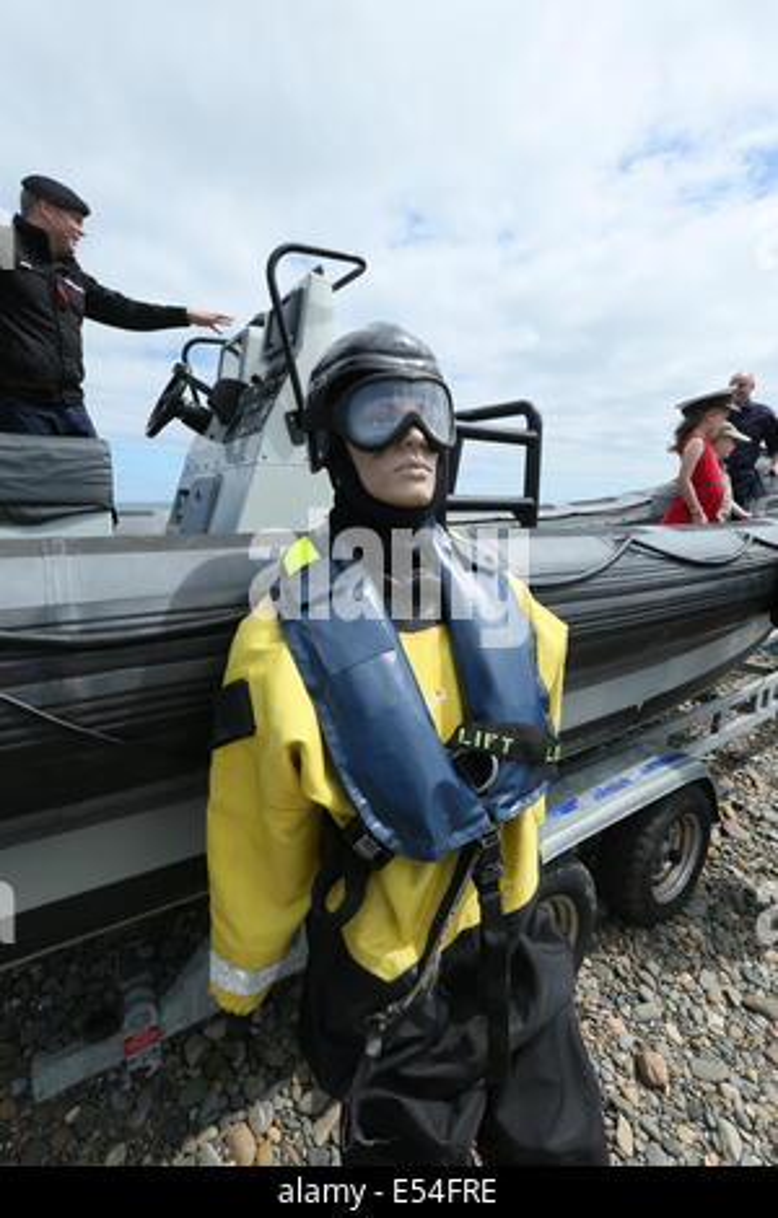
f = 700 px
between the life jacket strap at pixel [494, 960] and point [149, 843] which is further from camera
point [149, 843]

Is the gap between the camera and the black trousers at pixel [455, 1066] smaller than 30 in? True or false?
false

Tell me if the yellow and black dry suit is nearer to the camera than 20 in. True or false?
false

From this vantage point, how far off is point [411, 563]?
approximately 45.5 in

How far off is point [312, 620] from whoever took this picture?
approximately 40.3 in

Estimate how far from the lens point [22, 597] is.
approximately 41.9 in

